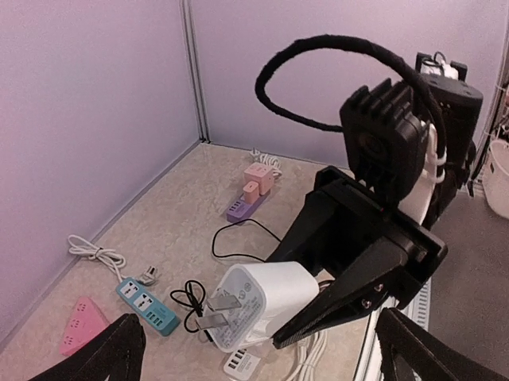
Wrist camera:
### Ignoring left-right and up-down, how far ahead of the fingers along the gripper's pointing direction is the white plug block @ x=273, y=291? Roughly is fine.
The white plug block @ x=273, y=291: 2 centimeters.

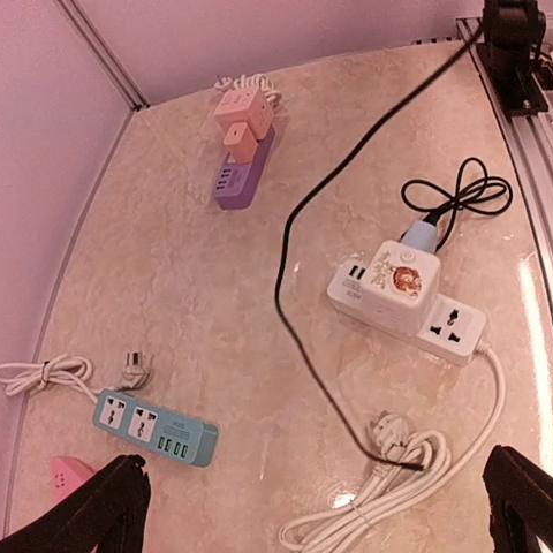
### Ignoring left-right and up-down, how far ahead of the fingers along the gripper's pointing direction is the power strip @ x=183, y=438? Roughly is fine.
The power strip @ x=183, y=438: 21 centimeters.

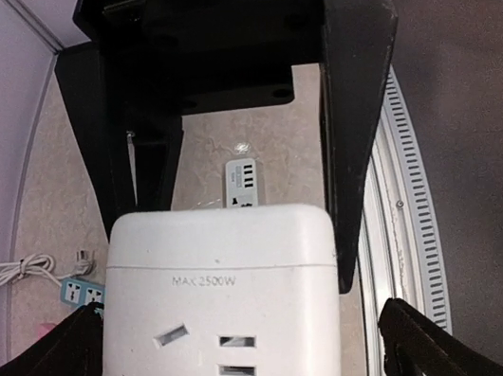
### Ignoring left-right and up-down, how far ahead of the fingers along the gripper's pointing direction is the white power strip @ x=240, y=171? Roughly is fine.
The white power strip @ x=240, y=171: 40 centimeters.

